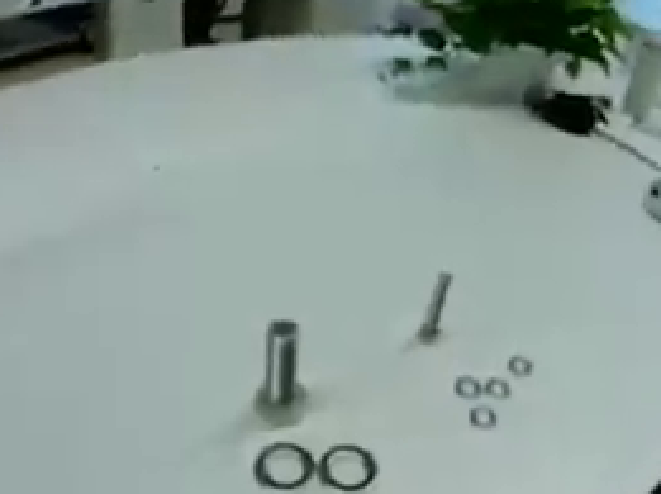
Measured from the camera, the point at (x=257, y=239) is 0.492 m away.
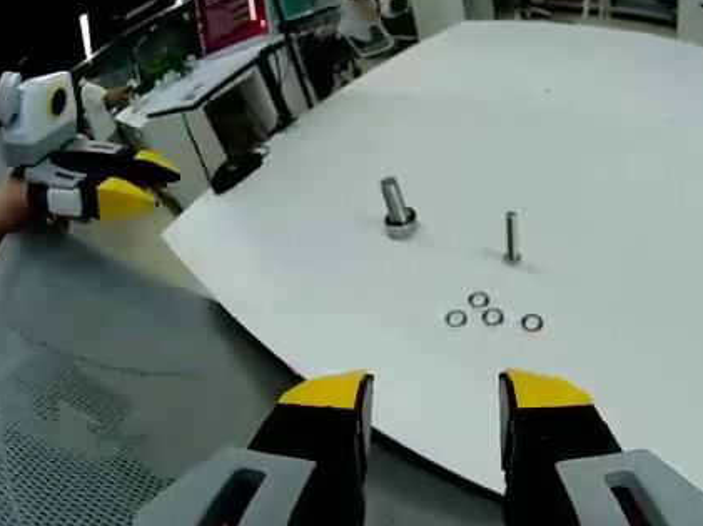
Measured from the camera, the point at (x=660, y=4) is 2.217 m away.
